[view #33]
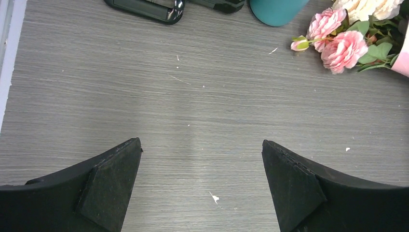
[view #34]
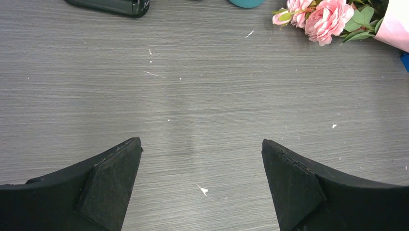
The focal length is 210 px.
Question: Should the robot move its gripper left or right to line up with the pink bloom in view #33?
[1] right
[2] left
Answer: 1

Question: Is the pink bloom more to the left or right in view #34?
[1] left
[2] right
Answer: 2

